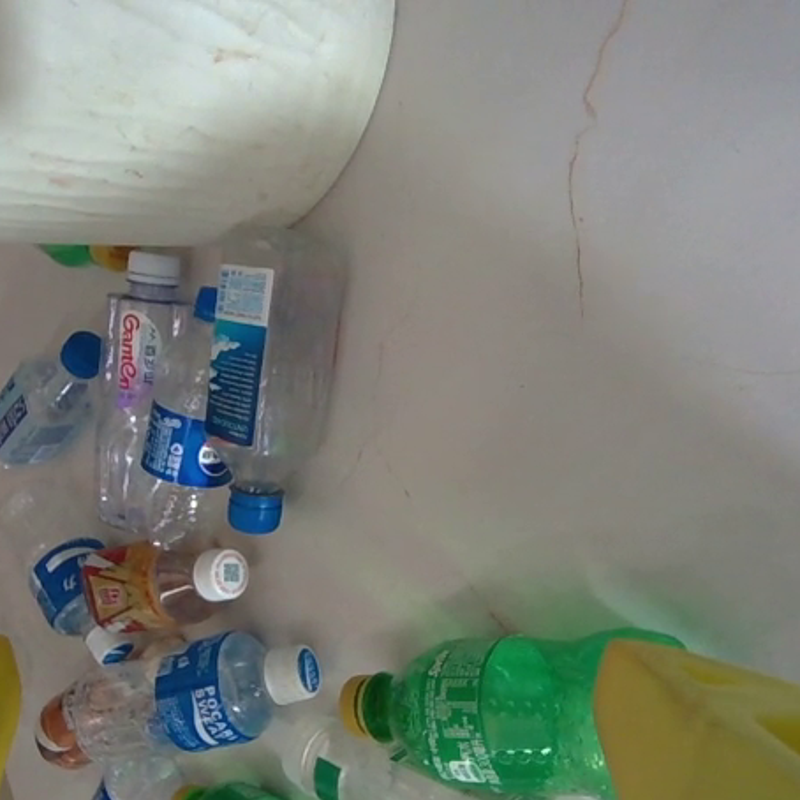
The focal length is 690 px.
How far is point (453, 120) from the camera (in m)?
0.314
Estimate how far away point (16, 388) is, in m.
0.524
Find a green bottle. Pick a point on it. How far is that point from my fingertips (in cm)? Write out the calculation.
Where the fingertips would meet: at (308, 670), depth: about 9.4 cm
Green bottle: at (513, 714), depth: about 26.2 cm
Ahead = object depth - fingertip depth = 26.2 - 9.4 = 16.8 cm
Right of the fingertips: about 8.1 cm
Down from the fingertips: about 7.7 cm
Distance = sqrt(ahead^2 + right^2 + down^2) = sqrt(16.8^2 + 8.1^2 + 7.7^2) = 20.2 cm
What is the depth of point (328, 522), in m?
0.391
